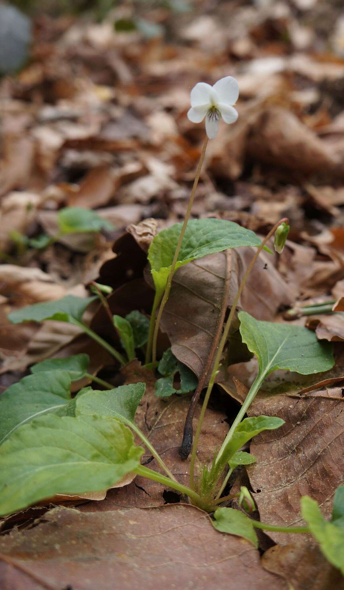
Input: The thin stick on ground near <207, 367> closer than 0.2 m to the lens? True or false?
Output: True
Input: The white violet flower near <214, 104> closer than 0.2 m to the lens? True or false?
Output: True
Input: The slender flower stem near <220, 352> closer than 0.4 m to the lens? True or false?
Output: True
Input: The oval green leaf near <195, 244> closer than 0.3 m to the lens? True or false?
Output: True
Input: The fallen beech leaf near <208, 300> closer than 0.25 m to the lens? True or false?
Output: True
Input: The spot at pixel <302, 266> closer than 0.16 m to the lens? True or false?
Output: False
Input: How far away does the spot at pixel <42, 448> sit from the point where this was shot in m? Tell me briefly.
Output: Maybe 0.137 m.
